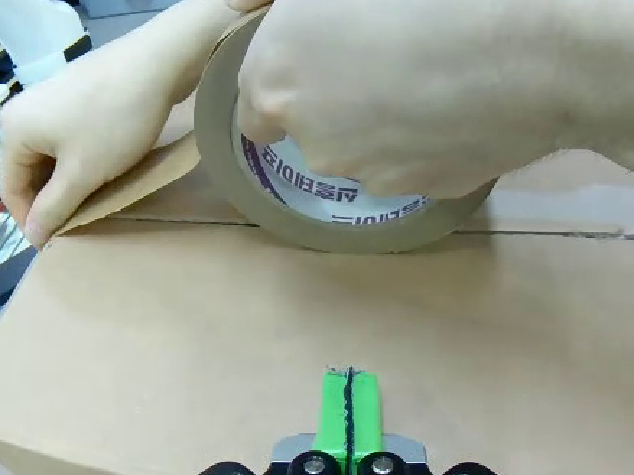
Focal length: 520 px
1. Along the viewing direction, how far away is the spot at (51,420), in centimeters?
16.8 cm.
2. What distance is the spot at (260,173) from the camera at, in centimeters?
20.7 cm.
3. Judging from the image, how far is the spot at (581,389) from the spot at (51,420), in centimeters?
18.7 cm.
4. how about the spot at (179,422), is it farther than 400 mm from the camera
Nope.
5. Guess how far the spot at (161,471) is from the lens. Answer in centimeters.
15.3 cm.
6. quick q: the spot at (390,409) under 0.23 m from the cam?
Yep.
